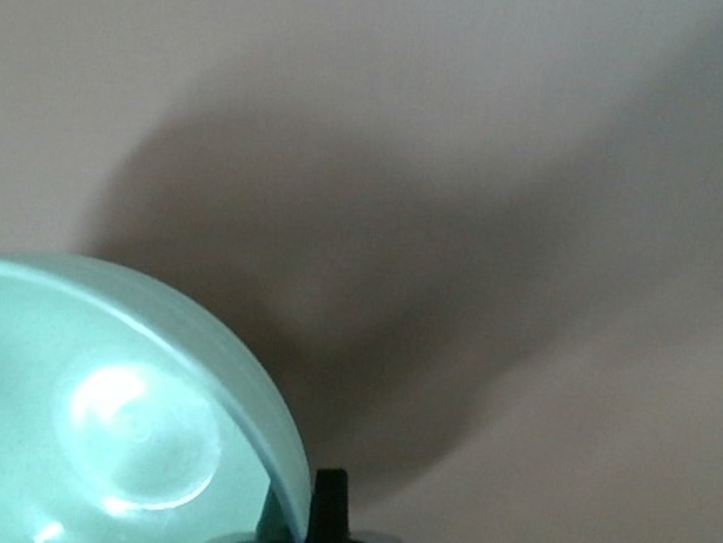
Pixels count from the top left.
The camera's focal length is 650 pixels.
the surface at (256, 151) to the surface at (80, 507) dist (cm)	11.3
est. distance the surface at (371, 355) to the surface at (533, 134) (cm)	8.1
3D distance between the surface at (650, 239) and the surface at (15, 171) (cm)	19.0
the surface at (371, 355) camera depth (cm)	20.1
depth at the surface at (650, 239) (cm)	18.0
